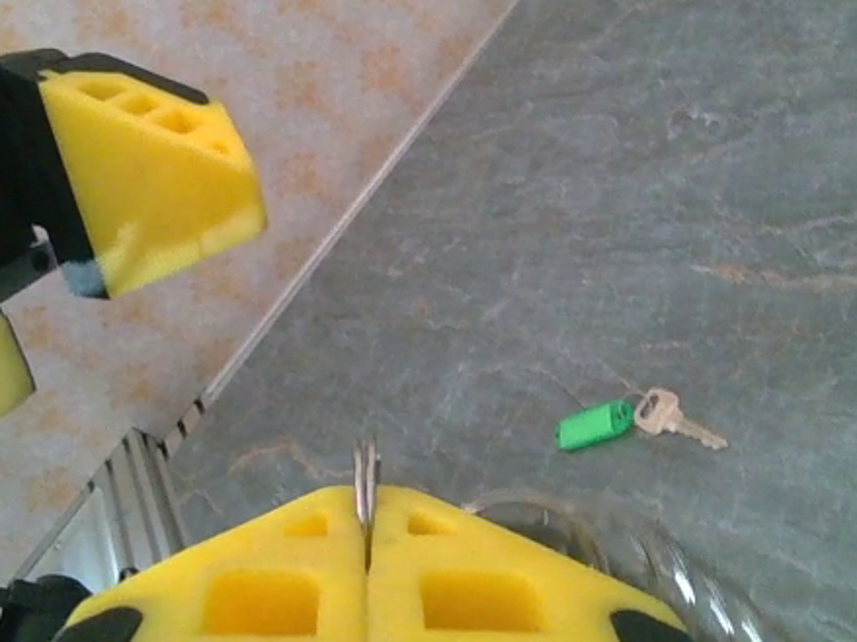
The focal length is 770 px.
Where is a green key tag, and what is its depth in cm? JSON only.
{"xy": [608, 420], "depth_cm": 42.1}
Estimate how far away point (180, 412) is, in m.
0.84
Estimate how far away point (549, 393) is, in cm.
46.4
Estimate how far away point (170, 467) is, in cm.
72.3
